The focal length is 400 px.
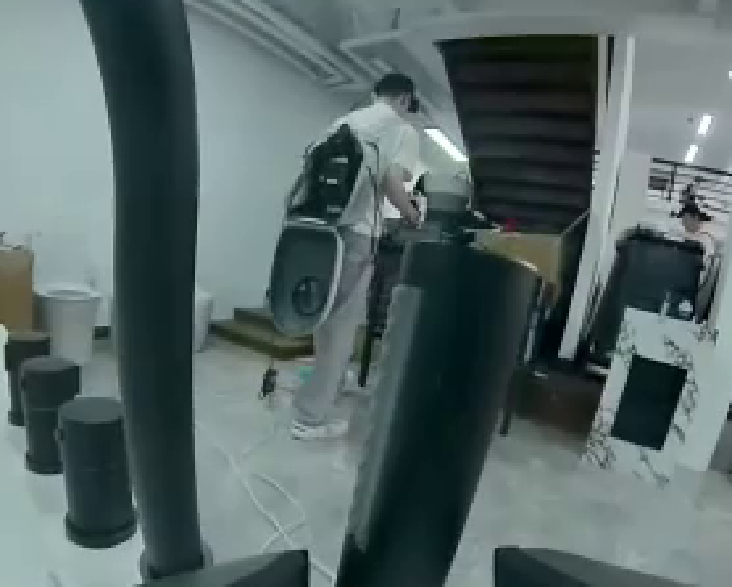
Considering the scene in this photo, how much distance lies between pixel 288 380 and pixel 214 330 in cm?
150.7

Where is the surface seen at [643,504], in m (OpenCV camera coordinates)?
(1.494, 1.103, 1.639)

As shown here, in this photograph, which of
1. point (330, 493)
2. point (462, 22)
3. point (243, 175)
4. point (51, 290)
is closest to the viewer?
point (330, 493)

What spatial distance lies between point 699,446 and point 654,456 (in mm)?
663

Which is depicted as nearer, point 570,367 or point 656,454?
point 656,454

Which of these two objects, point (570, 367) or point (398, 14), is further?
point (398, 14)

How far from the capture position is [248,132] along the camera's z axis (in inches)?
164.71

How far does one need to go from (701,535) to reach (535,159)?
14.022 ft

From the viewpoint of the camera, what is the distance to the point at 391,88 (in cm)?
219.7

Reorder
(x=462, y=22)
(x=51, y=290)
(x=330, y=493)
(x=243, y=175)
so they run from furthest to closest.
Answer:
1. (x=243, y=175)
2. (x=462, y=22)
3. (x=51, y=290)
4. (x=330, y=493)

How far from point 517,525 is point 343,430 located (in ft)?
3.560

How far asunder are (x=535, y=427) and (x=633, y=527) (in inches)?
49.06

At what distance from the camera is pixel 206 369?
294.5cm

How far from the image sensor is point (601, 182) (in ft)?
9.720

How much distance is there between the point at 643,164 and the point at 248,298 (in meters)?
4.833

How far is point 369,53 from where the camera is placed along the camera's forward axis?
167.00 inches

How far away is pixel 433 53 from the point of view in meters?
4.002

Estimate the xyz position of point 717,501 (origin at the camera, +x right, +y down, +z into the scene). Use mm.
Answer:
(2120, 1195, 1646)

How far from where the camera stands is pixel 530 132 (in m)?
4.270

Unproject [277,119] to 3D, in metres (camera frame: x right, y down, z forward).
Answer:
(-1.017, -1.997, 4.479)

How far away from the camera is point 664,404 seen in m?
1.883

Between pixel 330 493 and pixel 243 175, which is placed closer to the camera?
pixel 330 493

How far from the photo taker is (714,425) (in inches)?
81.10
